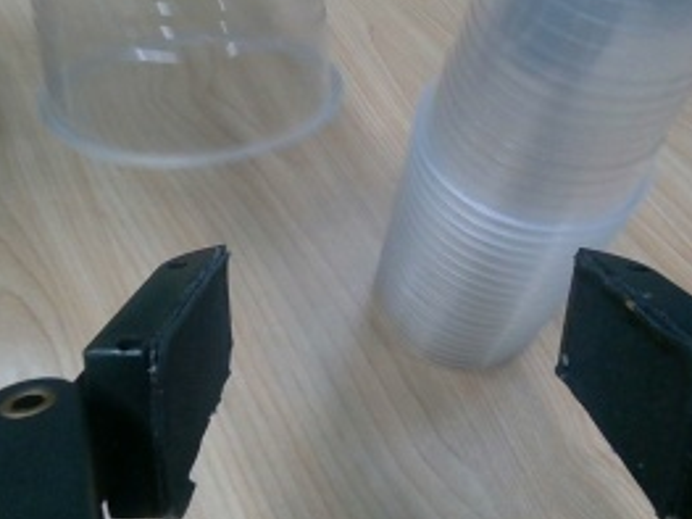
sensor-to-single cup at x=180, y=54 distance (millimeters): 316
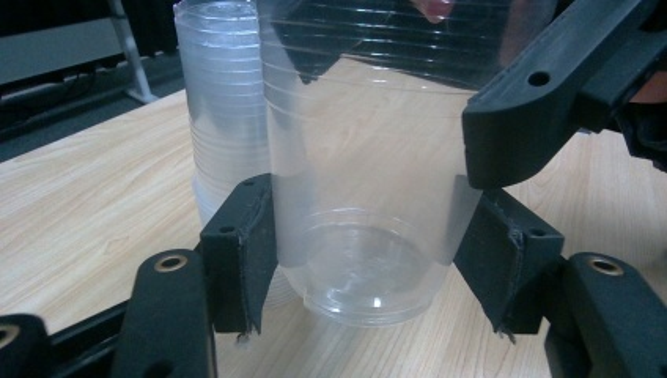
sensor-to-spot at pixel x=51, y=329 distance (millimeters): 219
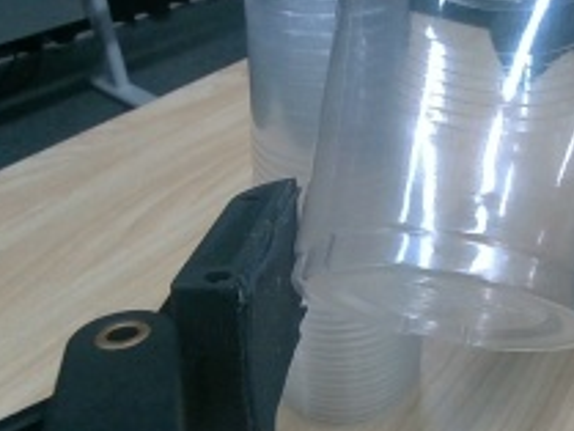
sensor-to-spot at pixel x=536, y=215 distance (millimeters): 74
